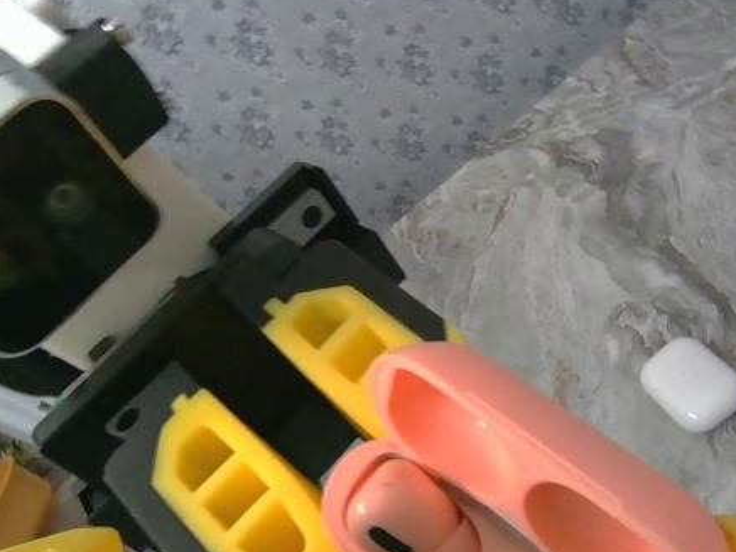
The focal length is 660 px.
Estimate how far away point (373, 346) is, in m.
0.135
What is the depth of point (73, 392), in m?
0.152
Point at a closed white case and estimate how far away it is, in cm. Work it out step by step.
Location: (692, 384)
Edges: (659, 350), (727, 418)
Span in pixels = √((727 − 659)² + (418 − 350)²) = 96 px
True span ≈ 5.7 cm
Distance = focal length × true span / span in pixels = 660 × 5.7 / 96 = 39.2 cm
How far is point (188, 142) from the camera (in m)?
0.685
